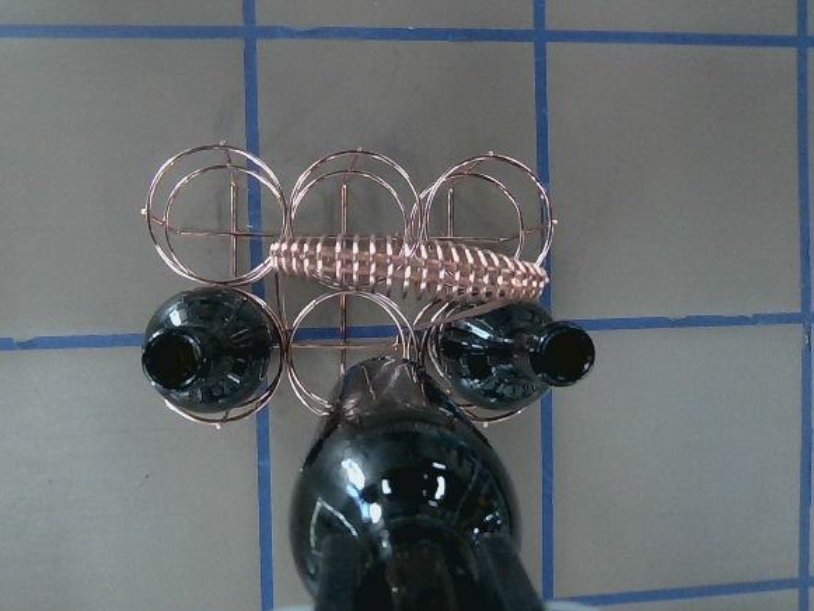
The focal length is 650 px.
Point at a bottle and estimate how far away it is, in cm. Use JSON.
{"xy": [205, 342], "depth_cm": 27.4}
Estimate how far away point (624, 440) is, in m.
0.56
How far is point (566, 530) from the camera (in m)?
0.56
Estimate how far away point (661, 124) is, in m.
0.55
